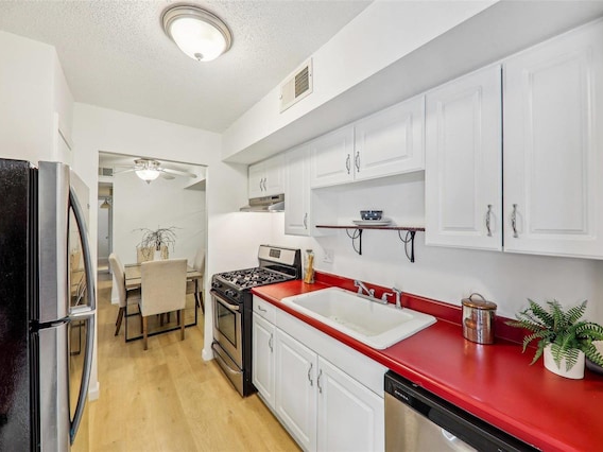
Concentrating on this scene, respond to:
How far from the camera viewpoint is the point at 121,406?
83.2 inches

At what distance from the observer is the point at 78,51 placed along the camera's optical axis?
1564 mm

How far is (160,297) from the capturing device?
123 inches

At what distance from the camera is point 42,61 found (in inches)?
58.8

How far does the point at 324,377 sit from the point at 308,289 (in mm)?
794

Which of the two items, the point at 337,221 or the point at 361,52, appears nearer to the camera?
the point at 361,52

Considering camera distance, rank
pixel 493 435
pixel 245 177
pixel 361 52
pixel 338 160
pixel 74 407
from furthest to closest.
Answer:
pixel 245 177 > pixel 338 160 > pixel 361 52 > pixel 74 407 > pixel 493 435

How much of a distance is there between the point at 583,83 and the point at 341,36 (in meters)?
1.03

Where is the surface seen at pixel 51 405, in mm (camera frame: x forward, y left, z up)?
(815, 779, -560)

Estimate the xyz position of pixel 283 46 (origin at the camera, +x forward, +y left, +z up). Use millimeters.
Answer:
(1502, 101, 1038)

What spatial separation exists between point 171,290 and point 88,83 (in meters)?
2.24

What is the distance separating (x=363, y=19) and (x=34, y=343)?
182 cm

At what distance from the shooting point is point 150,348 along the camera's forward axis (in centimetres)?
304

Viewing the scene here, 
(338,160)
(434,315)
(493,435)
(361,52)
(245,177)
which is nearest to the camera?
(493,435)

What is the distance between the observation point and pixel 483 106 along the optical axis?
1132mm

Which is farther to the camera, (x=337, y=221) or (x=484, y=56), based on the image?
(x=337, y=221)

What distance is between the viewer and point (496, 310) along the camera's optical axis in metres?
1.30

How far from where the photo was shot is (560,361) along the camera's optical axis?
3.14 ft

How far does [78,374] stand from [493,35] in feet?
6.71

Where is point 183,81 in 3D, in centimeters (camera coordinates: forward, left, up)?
(187, 85, 104)

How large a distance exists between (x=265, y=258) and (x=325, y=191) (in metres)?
1.17

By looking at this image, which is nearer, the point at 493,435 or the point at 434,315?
the point at 493,435

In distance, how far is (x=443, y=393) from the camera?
0.93 metres
